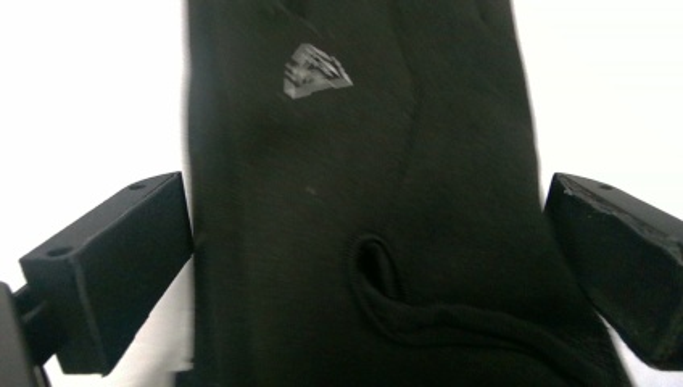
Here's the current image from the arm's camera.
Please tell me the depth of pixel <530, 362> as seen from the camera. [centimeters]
Approximately 8.5 centimetres.
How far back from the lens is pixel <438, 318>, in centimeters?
Depth: 8.8 centimetres.
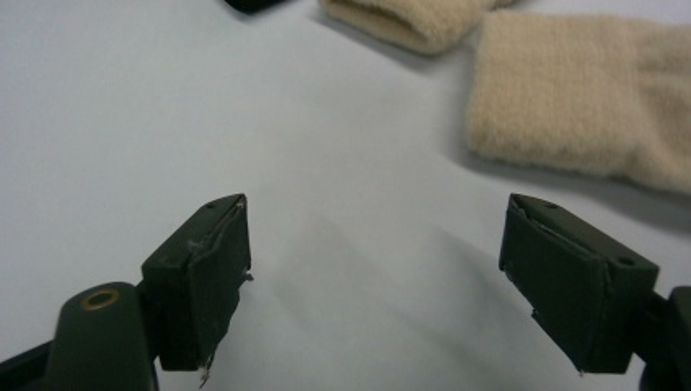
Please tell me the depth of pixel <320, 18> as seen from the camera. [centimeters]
Approximately 18.0 centimetres.
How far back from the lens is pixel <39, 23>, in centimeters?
Depth: 18.8 centimetres.
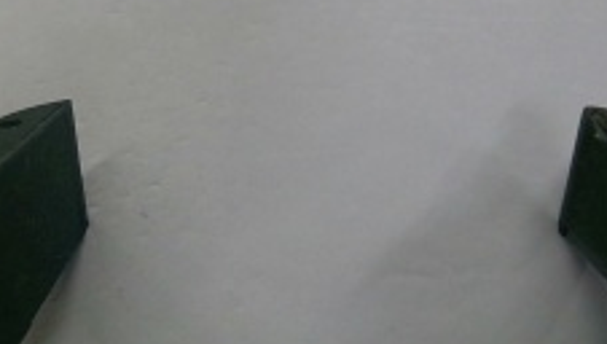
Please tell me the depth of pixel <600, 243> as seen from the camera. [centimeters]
Approximately 8.6 centimetres.
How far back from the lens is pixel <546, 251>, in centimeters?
Depth: 10.3 centimetres.
